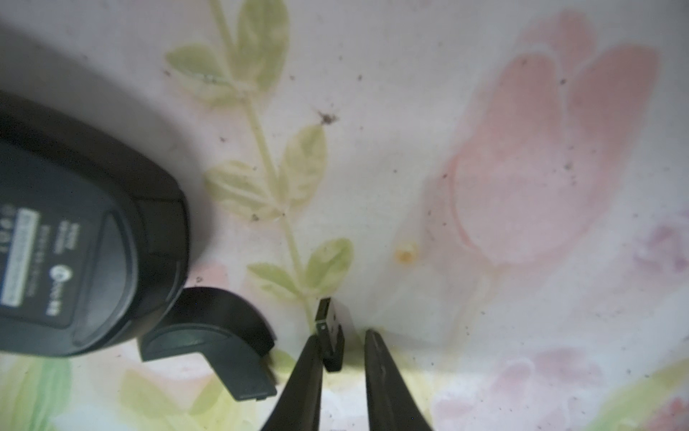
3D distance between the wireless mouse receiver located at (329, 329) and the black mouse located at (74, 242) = 7.4 cm
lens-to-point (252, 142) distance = 7.3 cm
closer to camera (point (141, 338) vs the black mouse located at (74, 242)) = the black mouse located at (74, 242)
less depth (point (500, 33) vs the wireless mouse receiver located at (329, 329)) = point (500, 33)
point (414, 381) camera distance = 10.3 cm
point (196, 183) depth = 7.8 cm
